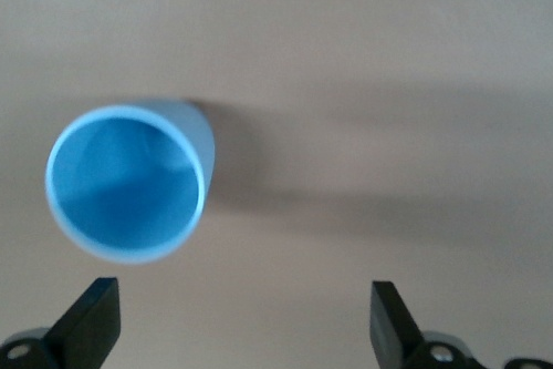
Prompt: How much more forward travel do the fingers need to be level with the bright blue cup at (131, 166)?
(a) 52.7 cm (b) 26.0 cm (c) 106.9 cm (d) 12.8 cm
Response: (d) 12.8 cm

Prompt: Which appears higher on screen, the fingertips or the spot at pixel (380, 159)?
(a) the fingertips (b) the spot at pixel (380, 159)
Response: (b) the spot at pixel (380, 159)

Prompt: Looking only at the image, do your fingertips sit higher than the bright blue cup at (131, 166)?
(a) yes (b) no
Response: (b) no

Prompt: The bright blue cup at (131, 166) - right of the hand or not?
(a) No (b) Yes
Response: (a) No

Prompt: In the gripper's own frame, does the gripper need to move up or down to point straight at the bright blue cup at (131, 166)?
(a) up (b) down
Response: (a) up

